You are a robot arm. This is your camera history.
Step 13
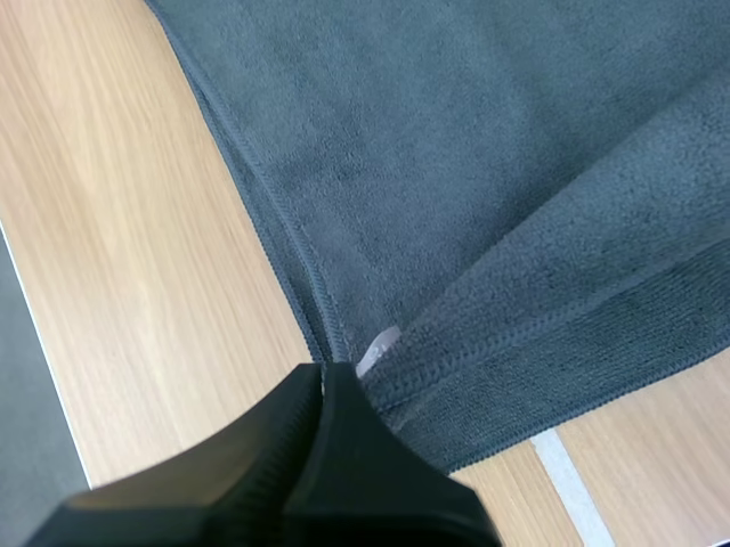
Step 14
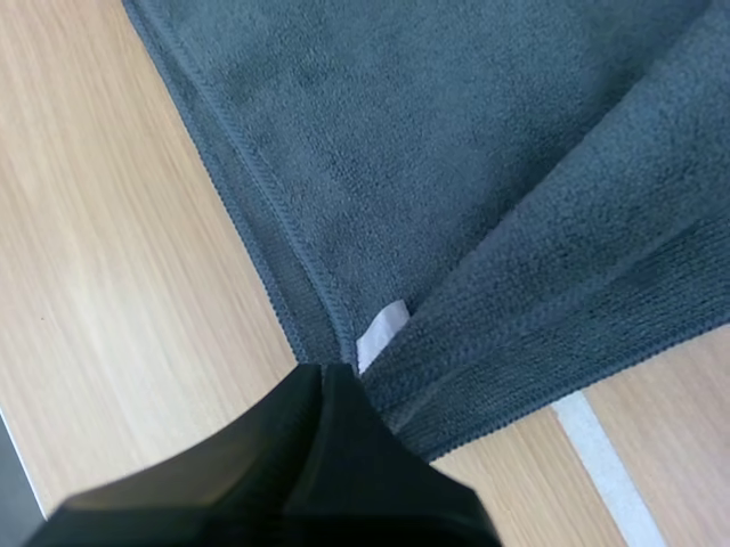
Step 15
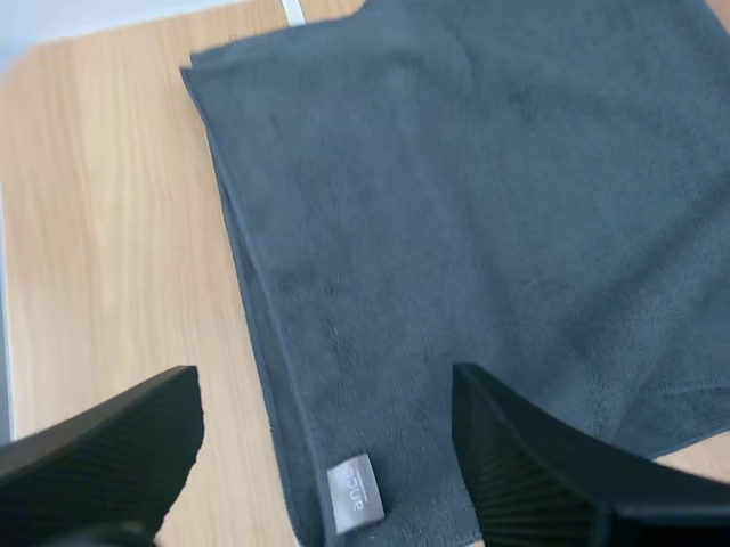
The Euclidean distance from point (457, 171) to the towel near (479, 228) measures 44 mm.
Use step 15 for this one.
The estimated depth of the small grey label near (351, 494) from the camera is 253 mm.
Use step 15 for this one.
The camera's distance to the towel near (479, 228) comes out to 297 mm.
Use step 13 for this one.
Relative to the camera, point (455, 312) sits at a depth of 159 mm.
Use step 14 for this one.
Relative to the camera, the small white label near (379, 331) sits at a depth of 164 mm.
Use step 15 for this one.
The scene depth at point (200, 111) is 324 mm.
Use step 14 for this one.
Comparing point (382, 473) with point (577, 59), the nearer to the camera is point (382, 473).
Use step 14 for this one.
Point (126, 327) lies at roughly 189 mm from the camera.
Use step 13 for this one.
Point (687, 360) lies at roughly 187 mm from the camera.
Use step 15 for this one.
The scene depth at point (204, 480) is 259 mm.
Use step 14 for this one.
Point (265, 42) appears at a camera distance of 174 mm.
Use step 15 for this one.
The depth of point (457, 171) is 309 mm.
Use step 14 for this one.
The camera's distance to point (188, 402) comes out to 183 mm.
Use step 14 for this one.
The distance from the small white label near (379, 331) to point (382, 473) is 101 mm.
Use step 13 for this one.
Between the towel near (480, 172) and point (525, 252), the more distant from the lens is the towel near (480, 172).
